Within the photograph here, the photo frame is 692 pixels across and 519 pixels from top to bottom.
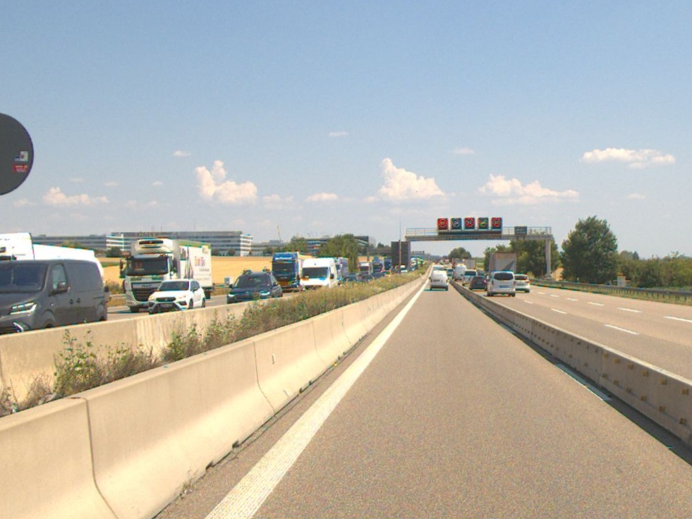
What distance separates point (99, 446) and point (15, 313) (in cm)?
1471

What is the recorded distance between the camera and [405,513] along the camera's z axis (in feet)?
23.9

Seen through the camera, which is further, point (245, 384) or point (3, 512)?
point (245, 384)

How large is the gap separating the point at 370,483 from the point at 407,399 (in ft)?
18.6

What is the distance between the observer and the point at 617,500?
25.2ft

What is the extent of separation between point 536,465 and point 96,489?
3.98 m

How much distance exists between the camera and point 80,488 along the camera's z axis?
6.23m

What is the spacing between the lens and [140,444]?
757 cm

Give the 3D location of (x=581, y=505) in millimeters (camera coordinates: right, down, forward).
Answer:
(1588, 1587, 7570)

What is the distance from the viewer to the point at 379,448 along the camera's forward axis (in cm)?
1010

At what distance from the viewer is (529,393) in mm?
14836

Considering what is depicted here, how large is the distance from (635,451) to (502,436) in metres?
1.51

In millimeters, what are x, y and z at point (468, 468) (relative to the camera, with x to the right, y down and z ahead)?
(981, 1607, 9097)

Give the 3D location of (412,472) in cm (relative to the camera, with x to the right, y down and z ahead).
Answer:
(52, 159, 890)

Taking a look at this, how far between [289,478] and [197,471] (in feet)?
2.32

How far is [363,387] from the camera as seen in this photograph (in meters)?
15.6

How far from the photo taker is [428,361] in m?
20.6

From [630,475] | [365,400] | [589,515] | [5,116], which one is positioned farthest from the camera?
[365,400]

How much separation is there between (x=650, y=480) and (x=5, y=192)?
6426 mm

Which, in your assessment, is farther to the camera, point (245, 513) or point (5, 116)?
point (5, 116)

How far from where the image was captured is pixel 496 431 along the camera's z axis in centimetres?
1126

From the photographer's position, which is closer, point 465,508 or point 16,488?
point 16,488

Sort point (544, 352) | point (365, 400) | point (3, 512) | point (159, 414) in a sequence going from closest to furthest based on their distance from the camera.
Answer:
point (3, 512)
point (159, 414)
point (365, 400)
point (544, 352)
